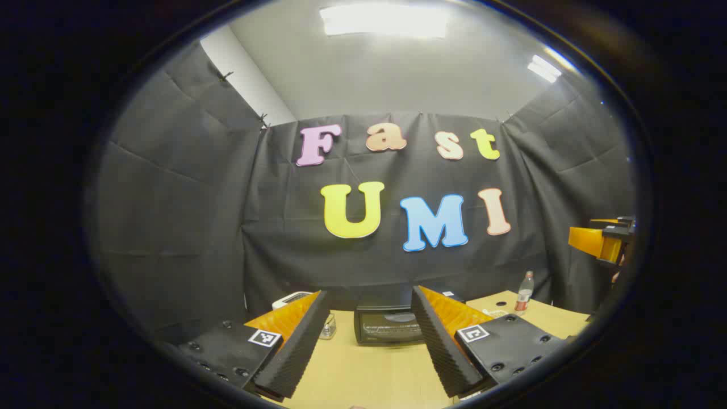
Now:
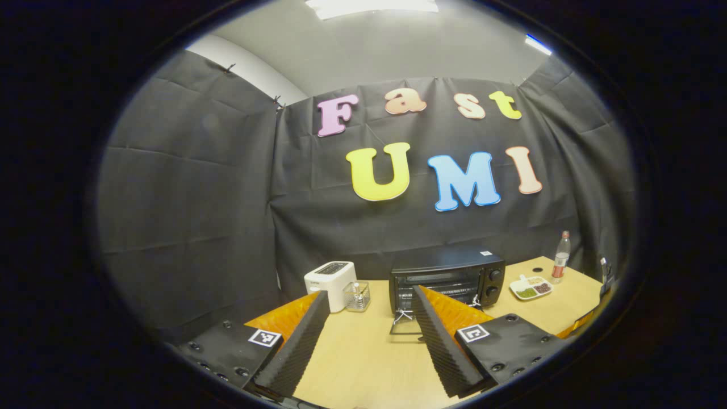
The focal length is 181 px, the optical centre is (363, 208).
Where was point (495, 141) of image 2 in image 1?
[469, 183]
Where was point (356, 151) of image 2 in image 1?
[332, 186]
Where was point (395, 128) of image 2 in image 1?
[372, 165]
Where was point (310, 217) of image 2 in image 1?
[280, 247]
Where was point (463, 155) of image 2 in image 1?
[435, 197]
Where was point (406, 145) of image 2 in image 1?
[381, 185]
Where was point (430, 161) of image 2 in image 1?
[402, 202]
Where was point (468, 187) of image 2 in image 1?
[436, 229]
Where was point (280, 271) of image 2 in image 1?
[248, 295]
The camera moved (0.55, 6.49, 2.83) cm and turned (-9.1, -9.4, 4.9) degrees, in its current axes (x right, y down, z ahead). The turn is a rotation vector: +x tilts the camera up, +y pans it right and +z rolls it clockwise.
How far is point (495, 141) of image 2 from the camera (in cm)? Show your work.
In image 1: (469, 183)
Lens distortion: too large to triangulate
Depth by eye ≈ 80.0 cm
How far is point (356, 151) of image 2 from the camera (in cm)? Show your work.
In image 1: (332, 186)
Lens distortion: too large to triangulate
Depth by eye ≈ 101.2 cm
